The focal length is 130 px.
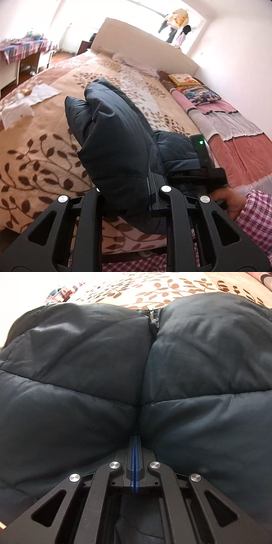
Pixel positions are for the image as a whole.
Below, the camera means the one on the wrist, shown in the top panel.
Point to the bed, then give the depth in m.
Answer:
[31,134], 0.234 m

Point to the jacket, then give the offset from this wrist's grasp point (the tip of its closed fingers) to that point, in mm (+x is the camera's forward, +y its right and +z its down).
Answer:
[115,134], offset (-47, -11, -34)

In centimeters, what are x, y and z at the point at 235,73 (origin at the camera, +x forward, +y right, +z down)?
(109.1, 125.1, -77.0)

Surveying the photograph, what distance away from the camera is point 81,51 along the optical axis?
2.162m

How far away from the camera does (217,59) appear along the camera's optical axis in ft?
4.624

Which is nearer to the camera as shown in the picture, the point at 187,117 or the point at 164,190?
the point at 164,190

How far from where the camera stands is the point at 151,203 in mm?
75

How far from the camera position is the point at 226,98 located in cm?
121.0

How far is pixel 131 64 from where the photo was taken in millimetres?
1457

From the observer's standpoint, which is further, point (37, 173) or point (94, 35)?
point (94, 35)

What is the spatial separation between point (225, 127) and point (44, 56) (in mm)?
2339

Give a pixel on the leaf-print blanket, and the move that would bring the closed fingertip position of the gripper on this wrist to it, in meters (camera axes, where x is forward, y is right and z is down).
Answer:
(37,159), offset (0.072, -0.200, 0.017)

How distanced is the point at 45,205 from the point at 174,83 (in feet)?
5.507

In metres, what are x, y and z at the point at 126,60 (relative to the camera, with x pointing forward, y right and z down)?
(1.453, -0.113, -0.984)

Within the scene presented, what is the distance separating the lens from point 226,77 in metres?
1.237

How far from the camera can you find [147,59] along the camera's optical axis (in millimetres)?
1685

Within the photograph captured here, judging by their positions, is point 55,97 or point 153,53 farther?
point 153,53

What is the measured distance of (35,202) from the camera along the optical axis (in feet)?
0.482

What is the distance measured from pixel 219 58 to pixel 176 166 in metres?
2.045

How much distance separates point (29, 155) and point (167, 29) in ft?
11.555
